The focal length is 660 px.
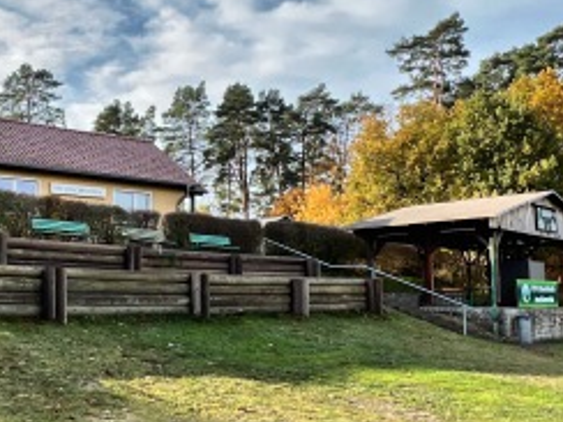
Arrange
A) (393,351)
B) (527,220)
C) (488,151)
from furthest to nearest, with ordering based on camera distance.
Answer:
(488,151), (527,220), (393,351)

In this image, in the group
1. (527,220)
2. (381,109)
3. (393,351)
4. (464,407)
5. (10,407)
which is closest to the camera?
(10,407)

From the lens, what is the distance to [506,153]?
114ft

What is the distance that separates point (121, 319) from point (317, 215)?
98.7ft

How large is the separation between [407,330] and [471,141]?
21.5 metres

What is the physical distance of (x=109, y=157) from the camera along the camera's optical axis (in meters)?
26.5

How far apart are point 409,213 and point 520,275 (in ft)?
20.1

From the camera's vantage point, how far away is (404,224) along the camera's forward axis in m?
24.5

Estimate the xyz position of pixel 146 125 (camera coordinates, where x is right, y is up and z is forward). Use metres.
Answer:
(-11.79, 7.43, 56.54)

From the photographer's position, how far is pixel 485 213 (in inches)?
920

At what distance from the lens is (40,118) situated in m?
50.5

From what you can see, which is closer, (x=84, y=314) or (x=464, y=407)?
(x=464, y=407)

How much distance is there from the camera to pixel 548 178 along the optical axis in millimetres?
34005

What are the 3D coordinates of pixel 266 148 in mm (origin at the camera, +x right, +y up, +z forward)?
(-1476, 4866, 53243)

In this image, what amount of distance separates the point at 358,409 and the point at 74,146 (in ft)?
69.8

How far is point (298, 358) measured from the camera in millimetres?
10348

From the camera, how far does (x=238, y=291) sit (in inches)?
527

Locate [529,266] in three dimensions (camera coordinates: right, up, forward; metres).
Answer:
(9.33, -2.22, 29.08)

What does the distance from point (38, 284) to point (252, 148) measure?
4396 cm

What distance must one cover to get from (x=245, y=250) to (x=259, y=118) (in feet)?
110

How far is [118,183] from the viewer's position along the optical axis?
84.6 feet

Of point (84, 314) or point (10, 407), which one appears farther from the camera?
point (84, 314)

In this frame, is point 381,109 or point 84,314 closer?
point 84,314
